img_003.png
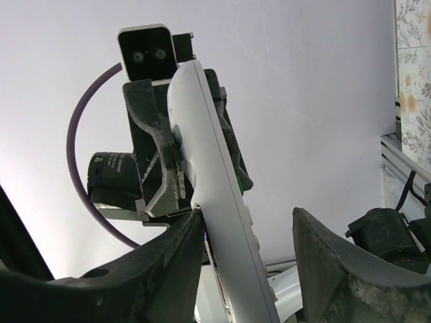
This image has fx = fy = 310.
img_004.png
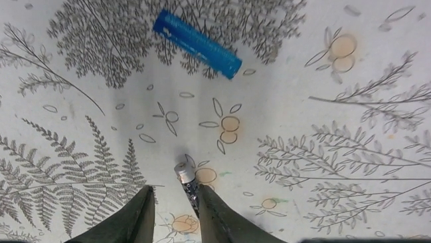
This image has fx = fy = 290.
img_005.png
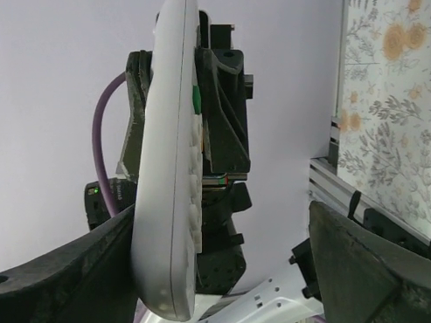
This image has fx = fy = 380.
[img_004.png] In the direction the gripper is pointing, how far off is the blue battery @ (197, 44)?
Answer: 37 millimetres along the approach axis.
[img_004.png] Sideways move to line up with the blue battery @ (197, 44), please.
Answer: Best guess: 9 millimetres right.
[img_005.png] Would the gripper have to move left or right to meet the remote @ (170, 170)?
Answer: Left for the remote @ (170, 170).
